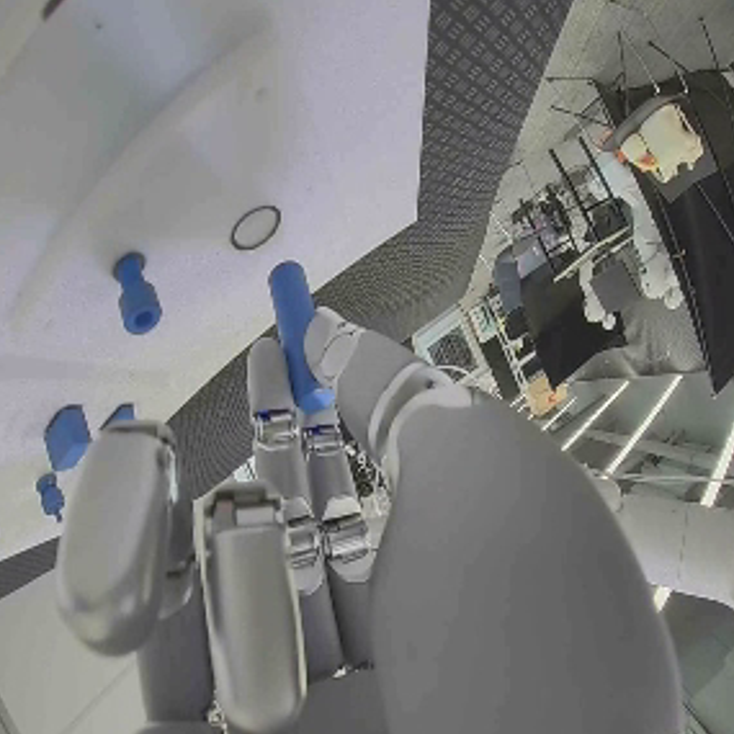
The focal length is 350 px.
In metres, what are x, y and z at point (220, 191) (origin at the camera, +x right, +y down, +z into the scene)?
(-0.052, -0.051, 0.116)

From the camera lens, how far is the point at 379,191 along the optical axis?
185mm

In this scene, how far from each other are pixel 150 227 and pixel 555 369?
128.93 inches

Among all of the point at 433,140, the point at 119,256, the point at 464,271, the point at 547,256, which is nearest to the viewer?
the point at 119,256

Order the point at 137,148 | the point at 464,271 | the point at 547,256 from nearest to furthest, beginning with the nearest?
1. the point at 137,148
2. the point at 464,271
3. the point at 547,256

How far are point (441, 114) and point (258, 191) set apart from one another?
0.094 m

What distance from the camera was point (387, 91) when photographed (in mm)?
125

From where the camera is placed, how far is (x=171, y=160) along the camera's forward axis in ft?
0.298

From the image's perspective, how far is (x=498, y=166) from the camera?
23.5cm

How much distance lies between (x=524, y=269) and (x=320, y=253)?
7.809 feet

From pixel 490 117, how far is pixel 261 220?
132mm

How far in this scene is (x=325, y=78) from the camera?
10.6cm

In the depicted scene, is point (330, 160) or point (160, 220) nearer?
point (160, 220)

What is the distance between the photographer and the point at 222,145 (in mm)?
100

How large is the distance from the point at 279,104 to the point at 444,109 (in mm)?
89

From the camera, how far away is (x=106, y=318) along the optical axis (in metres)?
0.119

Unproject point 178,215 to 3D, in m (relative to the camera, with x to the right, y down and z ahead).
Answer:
(-0.064, -0.044, 0.110)

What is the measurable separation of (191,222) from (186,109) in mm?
41

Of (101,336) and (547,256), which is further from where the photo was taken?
(547,256)

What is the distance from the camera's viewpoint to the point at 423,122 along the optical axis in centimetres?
15.8

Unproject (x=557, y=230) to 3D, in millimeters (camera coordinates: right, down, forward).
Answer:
(1302, -827, 2188)

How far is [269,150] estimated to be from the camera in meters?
0.116

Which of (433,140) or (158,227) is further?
(433,140)
